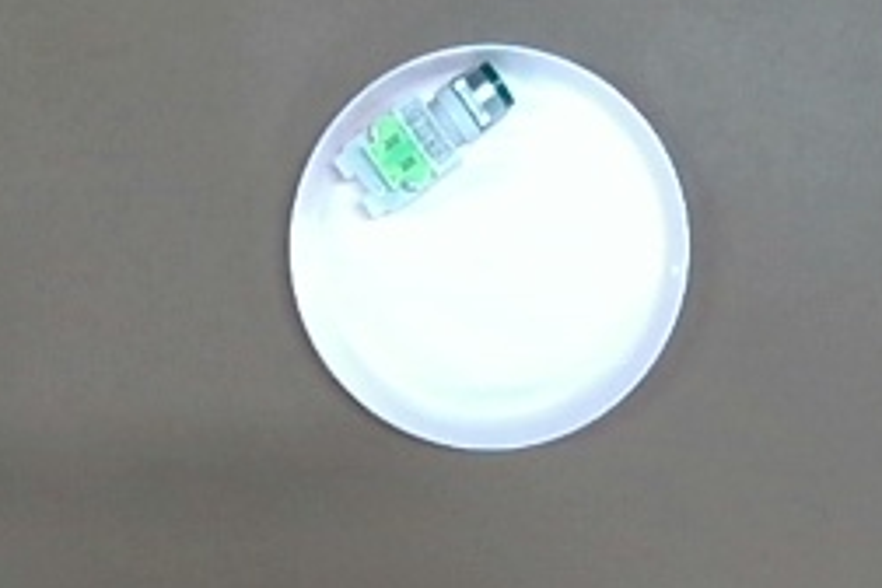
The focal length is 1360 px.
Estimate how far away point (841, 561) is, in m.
0.672
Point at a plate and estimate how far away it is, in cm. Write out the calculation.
Location: (491, 313)
Edges: (490, 47), (490, 449)
Span in the image = 449 − 47 = 402 px
Physical span ≈ 18.4 cm
Depth = focal length × physical span ÷ span in the image = 1360 × 18.4 ÷ 402 = 62.2 cm
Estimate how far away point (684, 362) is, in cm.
65.4
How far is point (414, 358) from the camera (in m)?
0.649
